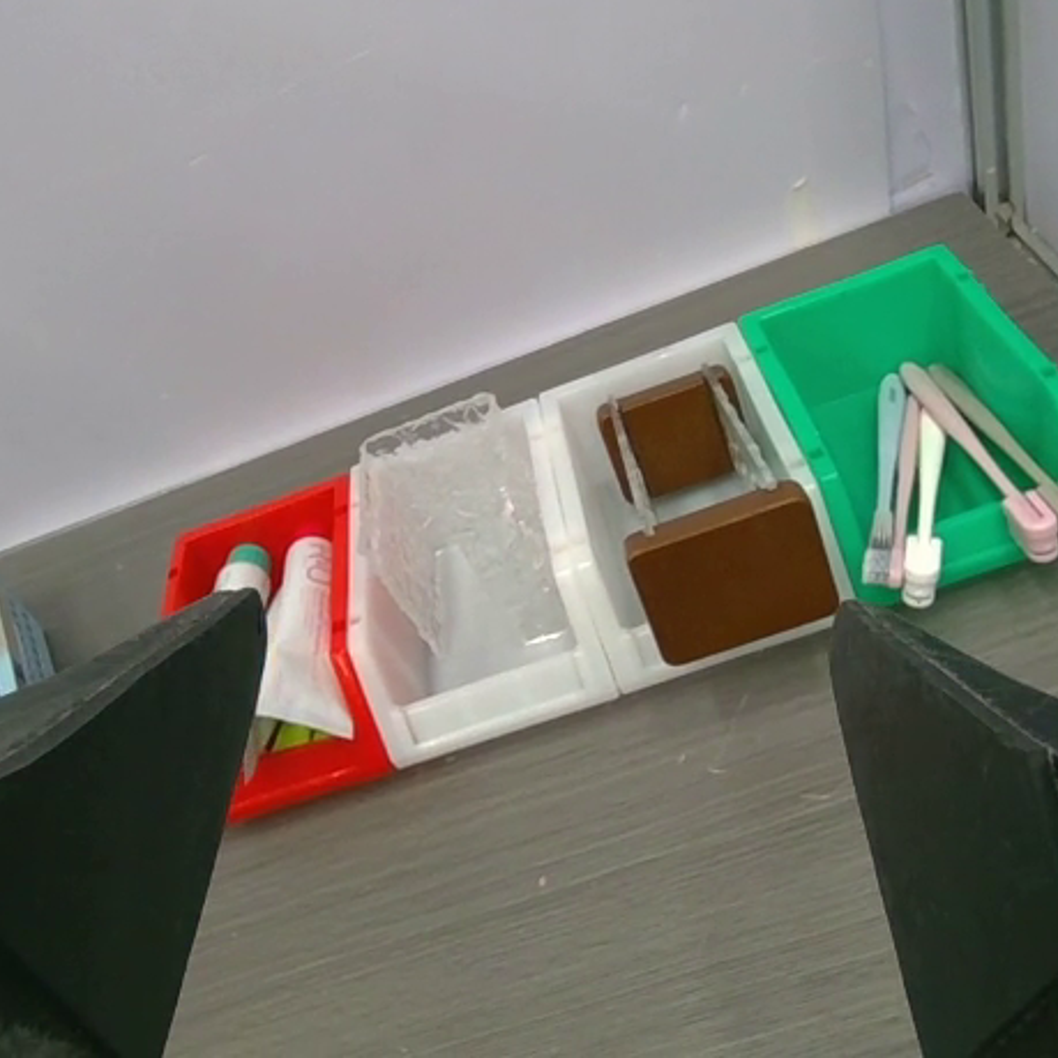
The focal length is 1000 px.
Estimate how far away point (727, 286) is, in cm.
72.4
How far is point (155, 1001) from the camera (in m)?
0.114
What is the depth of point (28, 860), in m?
0.086
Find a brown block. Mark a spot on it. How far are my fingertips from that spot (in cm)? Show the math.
Where the fingertips would meet: at (538, 621), depth ≈ 14.9 cm
Brown block: at (734, 568), depth ≈ 40.8 cm
Forward = object depth − fingertip depth = 40.8 − 14.9 = 25.9 cm
Right of the fingertips ≈ 7.5 cm
Down from the fingertips ≈ 0.8 cm
Distance = √(forward² + right² + down²) = √(25.9² + 7.5² + 0.8²) = 27.0 cm
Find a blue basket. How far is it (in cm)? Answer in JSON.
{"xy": [19, 653], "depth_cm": 61.2}
